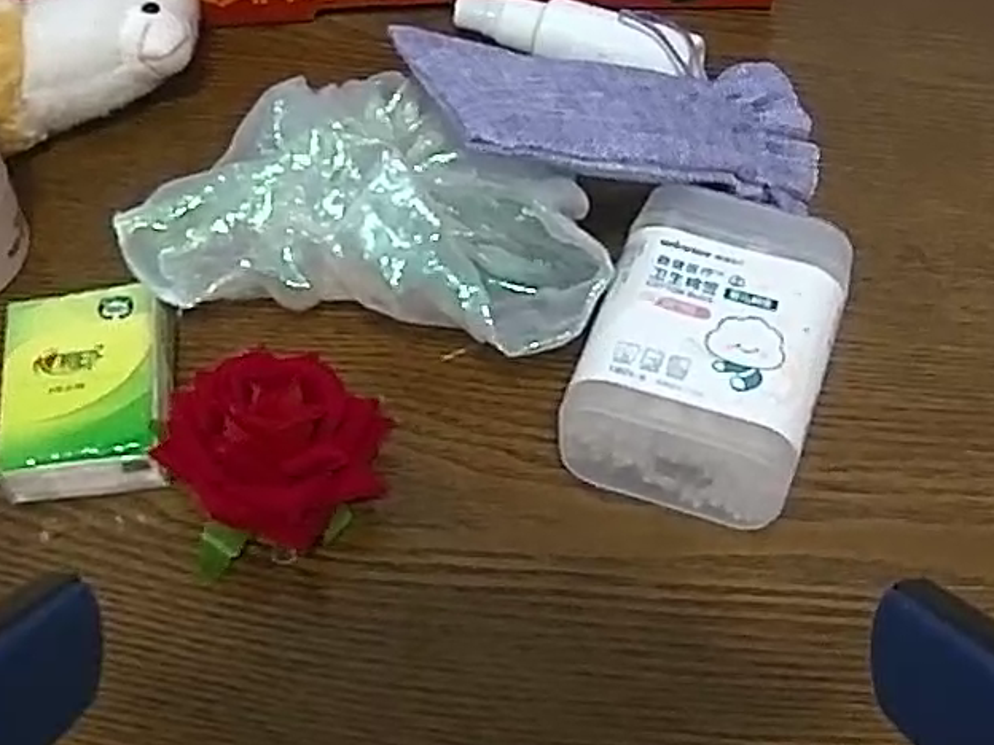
From the camera's perspective, is 'to the left of the purple drawstring pouch' a wrong description of where the green tissue pack is? Answer: No
In a mirror-image copy of this photo, is the green tissue pack to the left or right of the white spray bottle at (x=563, y=26)? Answer: Right
Seen from behind a backlit sign showing this photo, does the red rose at (x=276, y=433) appear to the right or left of the purple drawstring pouch? Answer: Right
Which direction, left or right in the image, do you nudge the white spray bottle at (x=563, y=26) to move it farther from the red rose at (x=276, y=433)? Answer: Right
